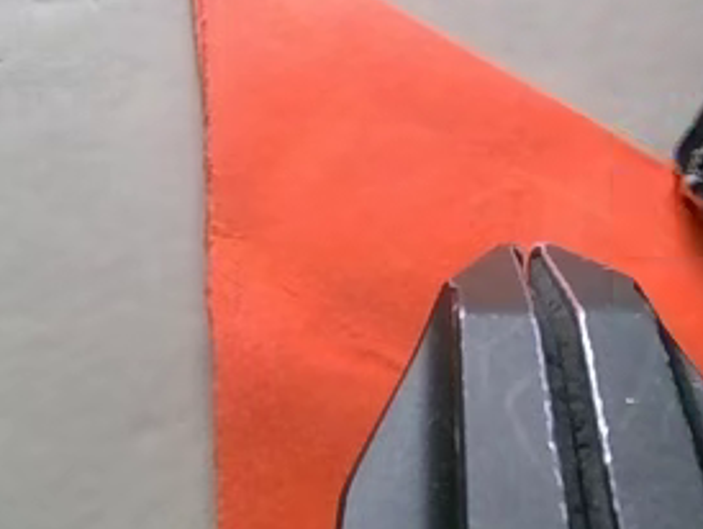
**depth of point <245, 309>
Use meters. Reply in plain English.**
Relative to the camera, point <245, 309> sits at a depth of 0.102 m.

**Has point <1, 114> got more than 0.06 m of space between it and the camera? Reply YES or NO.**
YES.

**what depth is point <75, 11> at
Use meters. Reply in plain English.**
Point <75, 11> is at a depth of 0.126 m.

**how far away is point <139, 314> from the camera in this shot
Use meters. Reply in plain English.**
The distance from the camera to point <139, 314> is 0.103 m.

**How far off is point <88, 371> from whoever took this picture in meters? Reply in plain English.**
Point <88, 371> is at a depth of 0.099 m.

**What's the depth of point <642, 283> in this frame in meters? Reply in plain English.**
The distance from the camera to point <642, 283> is 0.105 m.

